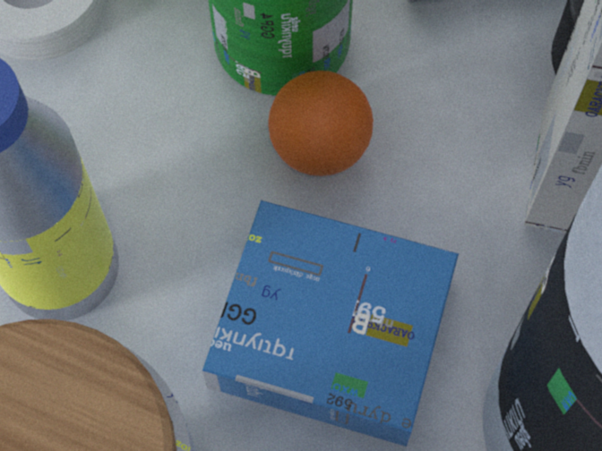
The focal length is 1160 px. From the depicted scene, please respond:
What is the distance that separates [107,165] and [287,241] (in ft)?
0.304

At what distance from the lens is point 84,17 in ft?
1.649

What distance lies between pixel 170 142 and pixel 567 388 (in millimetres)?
230

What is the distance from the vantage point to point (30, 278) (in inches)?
16.50

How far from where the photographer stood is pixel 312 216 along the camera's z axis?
1.489 ft

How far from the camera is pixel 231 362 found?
43.1cm

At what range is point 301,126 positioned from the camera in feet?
1.492

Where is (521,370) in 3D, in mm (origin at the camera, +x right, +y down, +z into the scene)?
(69, 45, 365)

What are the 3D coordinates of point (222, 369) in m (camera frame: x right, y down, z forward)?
(-0.029, 0.053, 0.430)

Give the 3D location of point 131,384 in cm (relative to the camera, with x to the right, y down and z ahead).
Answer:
(-4.4, 4.1, 30.1)

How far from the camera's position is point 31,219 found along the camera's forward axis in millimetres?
377

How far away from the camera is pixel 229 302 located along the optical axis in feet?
1.444

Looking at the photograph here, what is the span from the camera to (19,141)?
357 millimetres

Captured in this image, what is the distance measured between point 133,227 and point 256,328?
0.078 meters

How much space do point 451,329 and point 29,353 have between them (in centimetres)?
20.5

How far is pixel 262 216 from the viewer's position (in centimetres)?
45.4

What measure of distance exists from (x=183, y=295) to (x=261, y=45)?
0.105m

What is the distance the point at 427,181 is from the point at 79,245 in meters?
0.153
